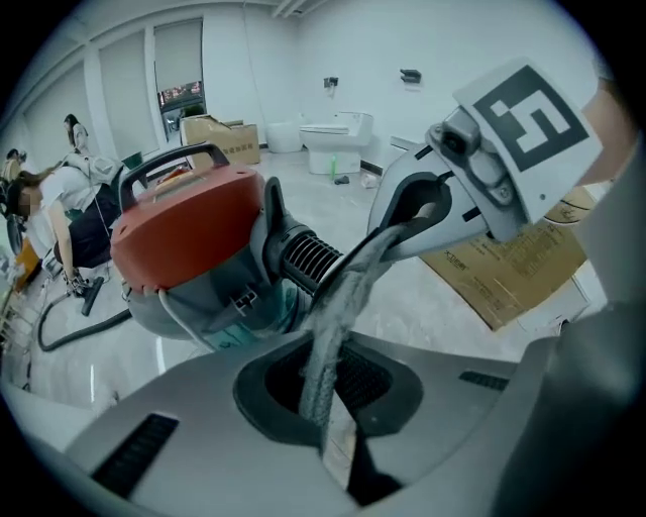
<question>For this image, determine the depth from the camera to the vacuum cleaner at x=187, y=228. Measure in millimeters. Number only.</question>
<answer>94</answer>
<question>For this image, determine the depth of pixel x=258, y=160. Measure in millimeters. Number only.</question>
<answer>1609</answer>
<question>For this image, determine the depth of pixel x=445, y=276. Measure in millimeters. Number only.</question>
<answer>602</answer>
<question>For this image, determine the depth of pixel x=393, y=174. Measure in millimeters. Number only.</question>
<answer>120</answer>
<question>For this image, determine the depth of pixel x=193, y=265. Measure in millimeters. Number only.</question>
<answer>107</answer>
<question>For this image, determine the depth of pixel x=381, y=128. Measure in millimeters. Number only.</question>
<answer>1276</answer>
